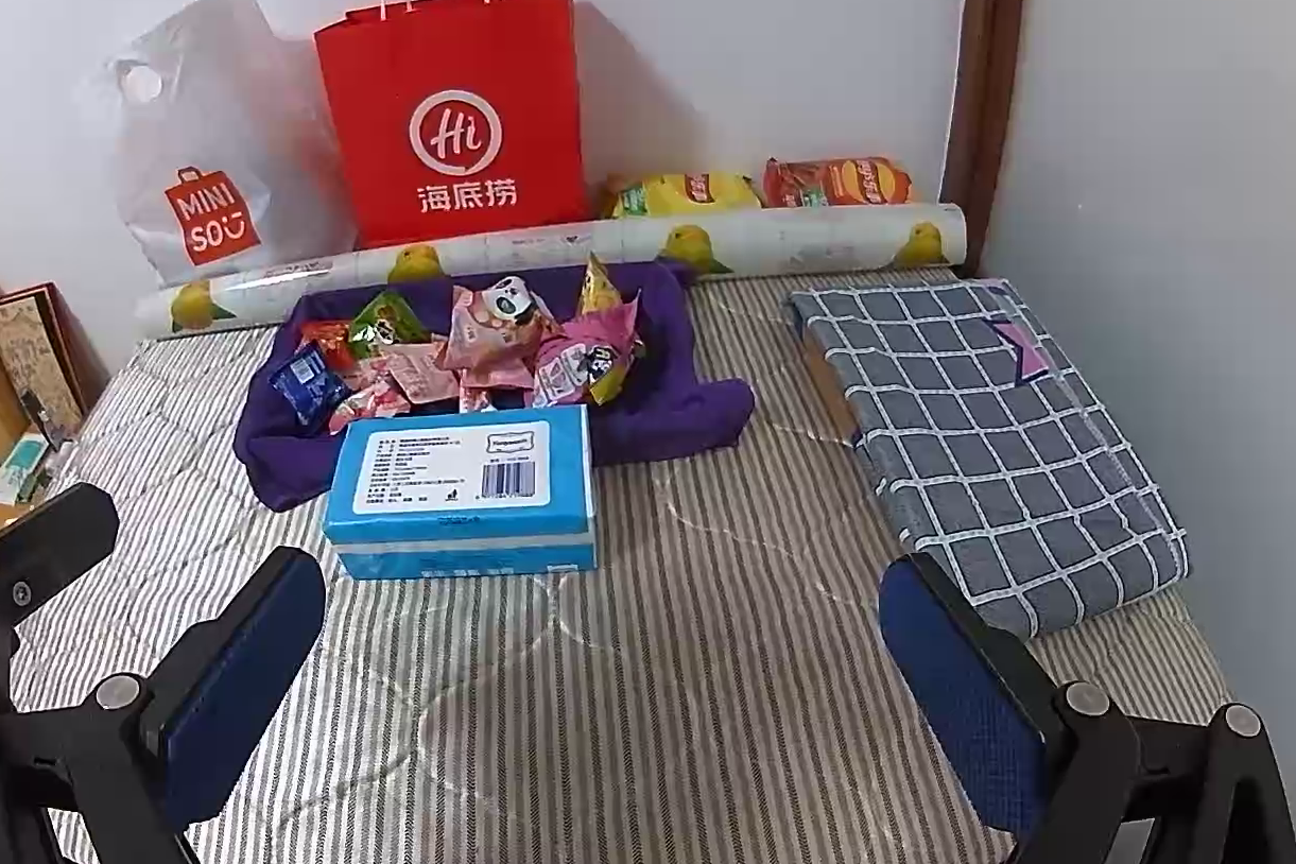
(1) If the robot picked up the blue box at (486, 489) and set it down at the red paper bag at (451, 97), would the object move farther from the camera or closer to the camera?
Solution: Farther.
(2) Is the blue box at (486, 489) under 7 cm wide?
Solution: Nope.
(3) Which horizontal direction should the red paper bag at (451, 97) be moved so that it is in the centre of the image, not off to one side?
Solution: Right.
(4) Relative to where the red paper bag at (451, 97) is in the frame, is the blue box at (486, 489) up or down?
Solution: Down.
